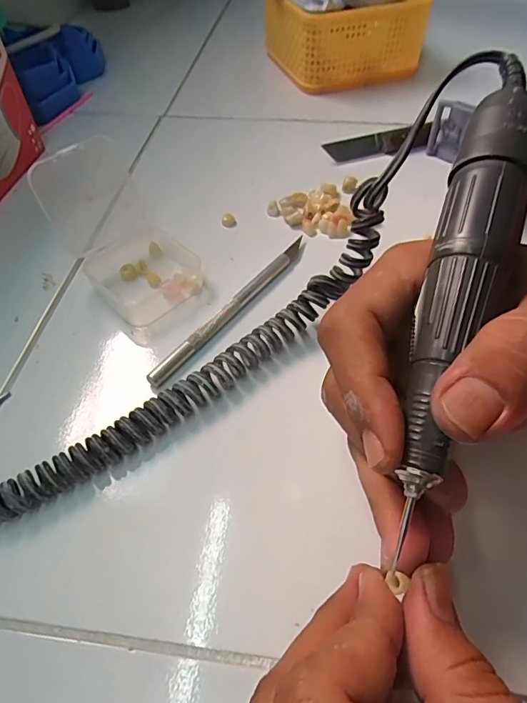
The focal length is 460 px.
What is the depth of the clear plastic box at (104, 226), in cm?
26.0
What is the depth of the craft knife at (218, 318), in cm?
26.2
